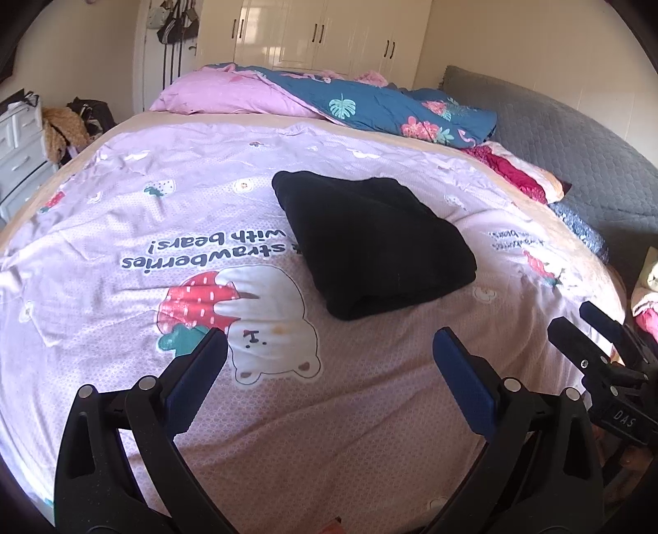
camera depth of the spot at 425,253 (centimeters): 26.9
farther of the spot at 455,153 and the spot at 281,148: spot at 455,153
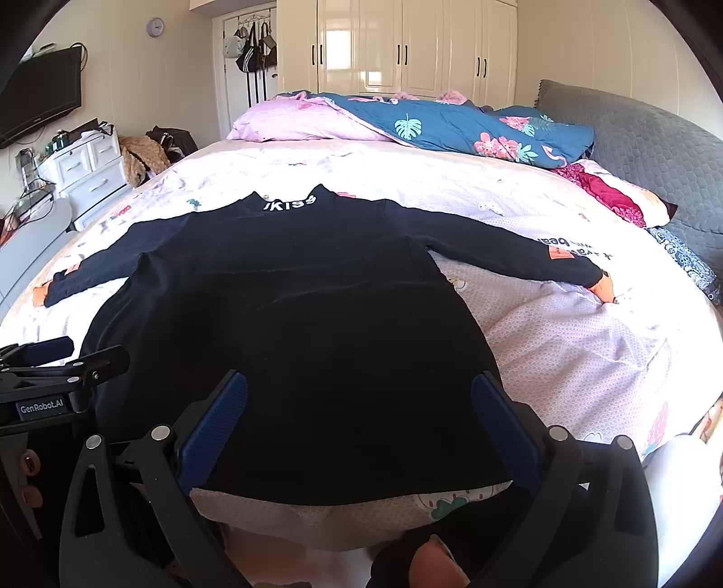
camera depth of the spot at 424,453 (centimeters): 15.3
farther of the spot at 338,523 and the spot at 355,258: spot at 355,258
